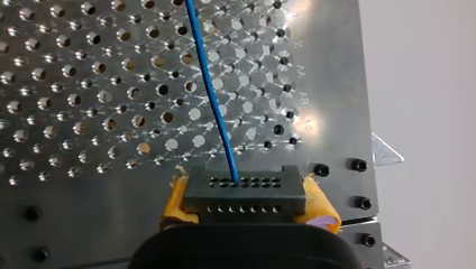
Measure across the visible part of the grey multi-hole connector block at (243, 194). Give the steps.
True size: about 4.0 cm
Edge pixels: (184, 194), (304, 194)
Apparent size = 304 - 184 = 120 px
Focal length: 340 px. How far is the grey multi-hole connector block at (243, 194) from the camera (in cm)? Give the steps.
Depth = focal length * true size / apparent size = 340 * 4.0 / 120 = 11.3 cm
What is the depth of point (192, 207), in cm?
11.2
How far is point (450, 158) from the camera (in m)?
0.296
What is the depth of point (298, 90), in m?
0.252
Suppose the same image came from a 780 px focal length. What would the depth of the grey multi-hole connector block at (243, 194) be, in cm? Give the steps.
Depth = focal length * true size / apparent size = 780 * 4.0 / 120 = 26.0 cm
